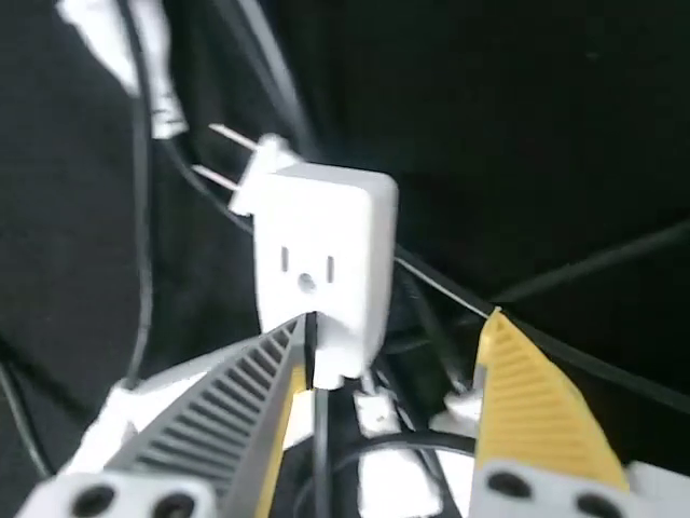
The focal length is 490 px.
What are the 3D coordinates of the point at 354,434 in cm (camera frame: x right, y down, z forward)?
(0.6, 5.6, 15.1)

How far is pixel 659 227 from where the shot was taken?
0.436 ft

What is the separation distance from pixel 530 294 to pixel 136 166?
11.9 cm

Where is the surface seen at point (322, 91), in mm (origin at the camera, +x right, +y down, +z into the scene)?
(-3, -44, 135)

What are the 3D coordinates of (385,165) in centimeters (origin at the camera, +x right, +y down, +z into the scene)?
(1.5, -2.4, 13.7)

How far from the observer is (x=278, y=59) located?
13.2 cm

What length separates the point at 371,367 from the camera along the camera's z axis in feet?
0.46

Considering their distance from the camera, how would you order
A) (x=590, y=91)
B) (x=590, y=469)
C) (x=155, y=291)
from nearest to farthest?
(x=590, y=469)
(x=590, y=91)
(x=155, y=291)

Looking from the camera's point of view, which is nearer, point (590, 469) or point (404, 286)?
point (590, 469)

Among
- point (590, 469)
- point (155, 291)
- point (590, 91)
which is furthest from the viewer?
point (155, 291)

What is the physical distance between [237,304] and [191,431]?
0.212 ft

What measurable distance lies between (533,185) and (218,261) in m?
0.09

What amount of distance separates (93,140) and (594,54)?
0.457 ft

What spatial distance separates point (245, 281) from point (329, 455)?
5.7 centimetres

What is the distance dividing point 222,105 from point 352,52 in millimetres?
39

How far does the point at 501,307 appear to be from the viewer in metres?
0.14

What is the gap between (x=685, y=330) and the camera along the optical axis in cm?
13.7

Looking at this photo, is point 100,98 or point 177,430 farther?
point 100,98

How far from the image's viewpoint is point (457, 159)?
0.442ft

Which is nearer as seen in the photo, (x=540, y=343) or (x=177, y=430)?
(x=177, y=430)

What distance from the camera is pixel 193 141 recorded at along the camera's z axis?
0.14m

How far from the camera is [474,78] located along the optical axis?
13.0 centimetres

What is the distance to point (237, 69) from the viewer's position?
13.6 centimetres
